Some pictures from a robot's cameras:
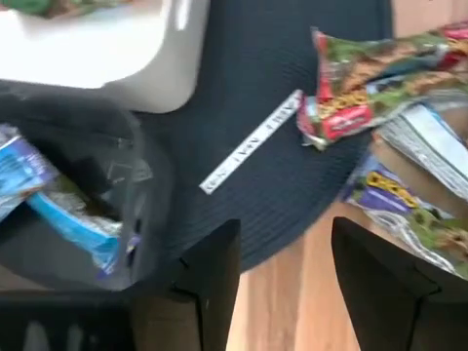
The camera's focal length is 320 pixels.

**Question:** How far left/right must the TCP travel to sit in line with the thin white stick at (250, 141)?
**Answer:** Left 1.7 cm.

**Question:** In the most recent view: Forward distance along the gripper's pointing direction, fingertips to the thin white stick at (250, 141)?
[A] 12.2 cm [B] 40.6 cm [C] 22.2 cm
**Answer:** [A]

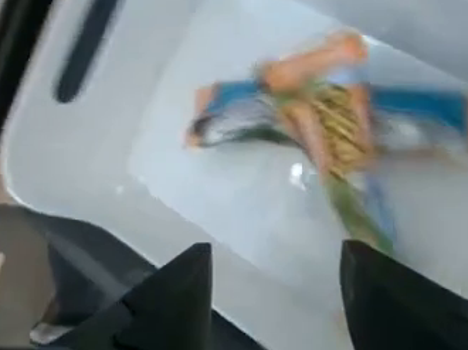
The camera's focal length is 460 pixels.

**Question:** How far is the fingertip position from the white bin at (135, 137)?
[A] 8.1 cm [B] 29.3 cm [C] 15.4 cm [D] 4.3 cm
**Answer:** [C]

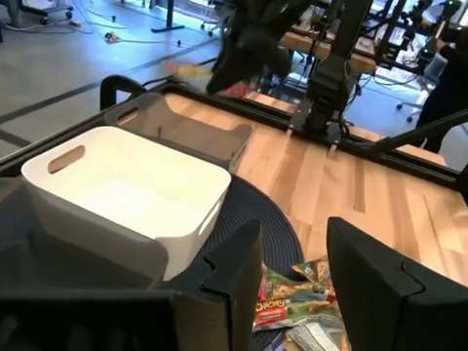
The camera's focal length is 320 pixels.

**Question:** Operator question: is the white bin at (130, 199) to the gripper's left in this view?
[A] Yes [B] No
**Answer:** [A]

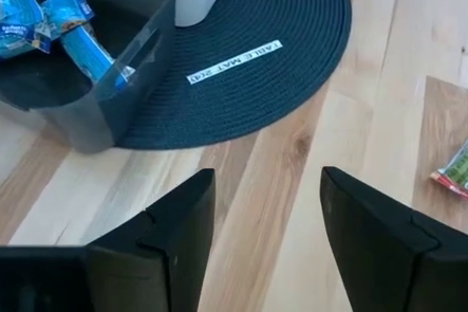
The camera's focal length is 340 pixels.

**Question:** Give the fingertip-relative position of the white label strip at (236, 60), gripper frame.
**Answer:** Left 1.4 cm, up 0.3 cm, forward 22.1 cm.

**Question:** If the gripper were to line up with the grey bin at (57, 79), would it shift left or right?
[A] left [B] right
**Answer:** [A]

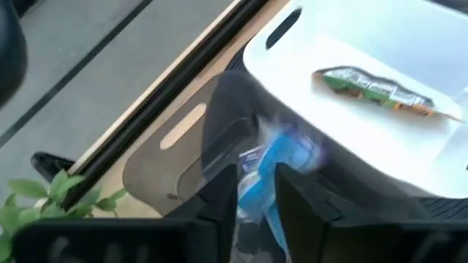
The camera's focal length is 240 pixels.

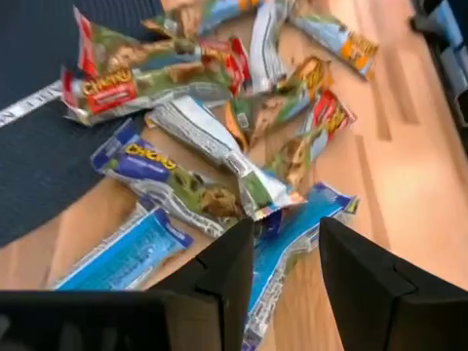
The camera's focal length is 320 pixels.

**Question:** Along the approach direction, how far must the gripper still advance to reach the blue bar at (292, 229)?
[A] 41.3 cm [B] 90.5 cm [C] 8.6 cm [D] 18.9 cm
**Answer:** [C]

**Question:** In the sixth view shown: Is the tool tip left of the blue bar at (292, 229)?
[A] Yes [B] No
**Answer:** [A]

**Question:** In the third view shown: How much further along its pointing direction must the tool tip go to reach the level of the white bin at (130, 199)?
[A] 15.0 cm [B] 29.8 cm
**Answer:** [B]

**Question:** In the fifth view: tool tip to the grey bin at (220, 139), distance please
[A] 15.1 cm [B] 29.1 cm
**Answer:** [A]

